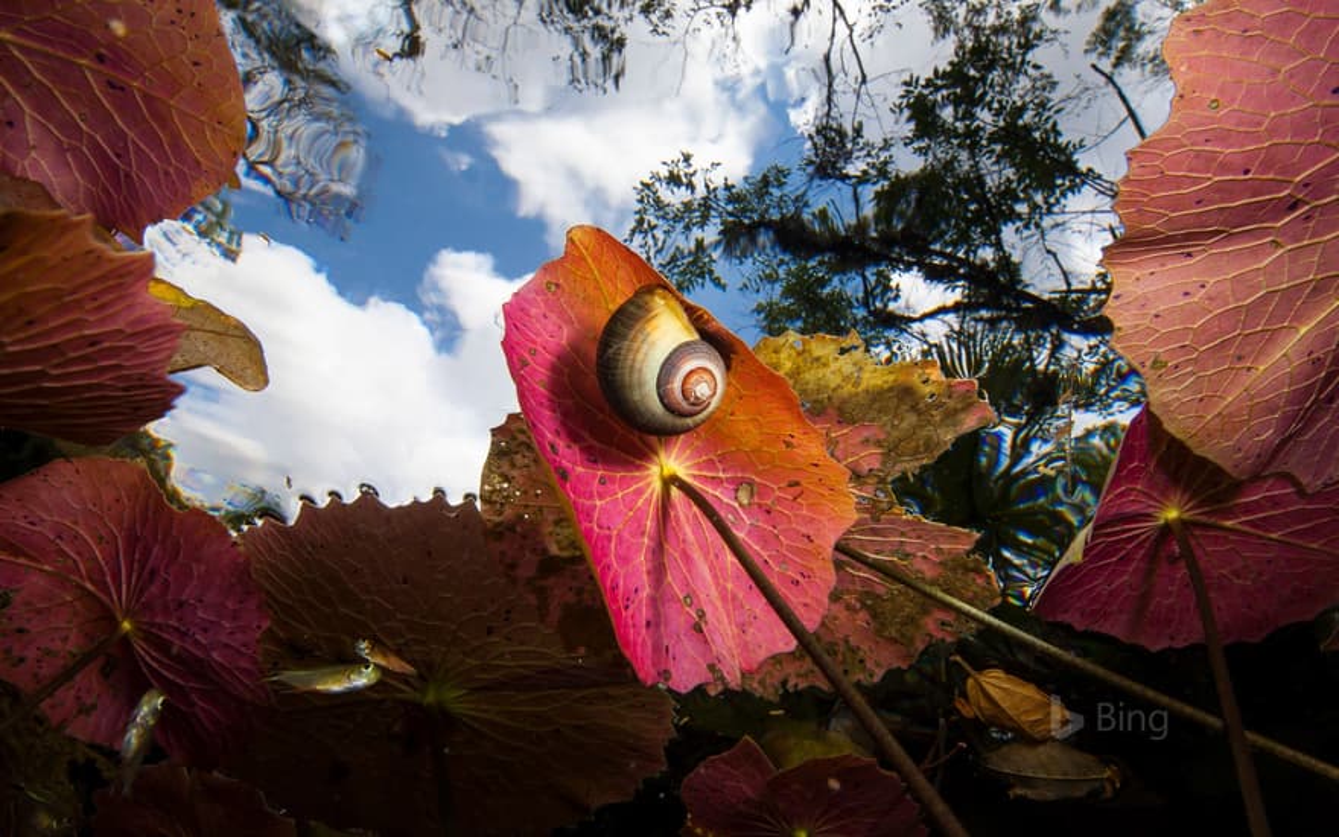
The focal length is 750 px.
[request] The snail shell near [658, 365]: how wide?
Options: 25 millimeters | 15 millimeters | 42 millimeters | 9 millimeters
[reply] 42 millimeters
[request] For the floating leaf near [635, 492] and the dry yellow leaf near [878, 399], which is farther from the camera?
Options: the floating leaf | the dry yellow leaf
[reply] the dry yellow leaf
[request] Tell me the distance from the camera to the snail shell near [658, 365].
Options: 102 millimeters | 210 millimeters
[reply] 210 millimeters
